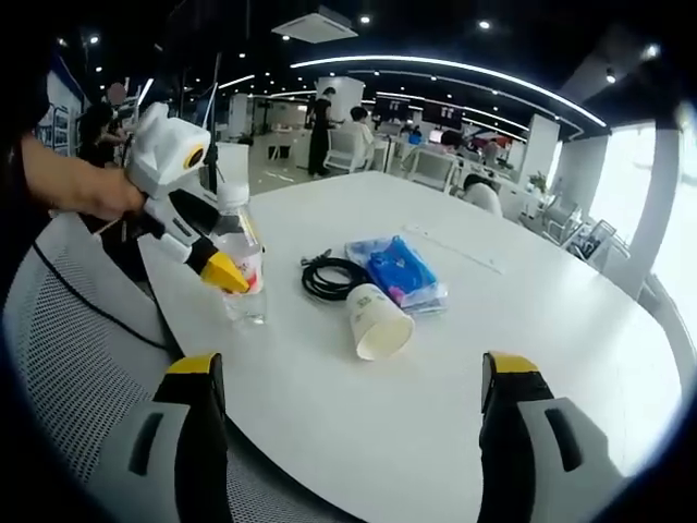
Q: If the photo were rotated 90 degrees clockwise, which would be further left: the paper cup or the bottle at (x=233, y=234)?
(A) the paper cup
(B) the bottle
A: (A) the paper cup
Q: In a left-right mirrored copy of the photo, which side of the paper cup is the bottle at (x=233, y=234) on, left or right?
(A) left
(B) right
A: (B) right
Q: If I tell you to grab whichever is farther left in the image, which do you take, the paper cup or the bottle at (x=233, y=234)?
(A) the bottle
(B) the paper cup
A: (A) the bottle
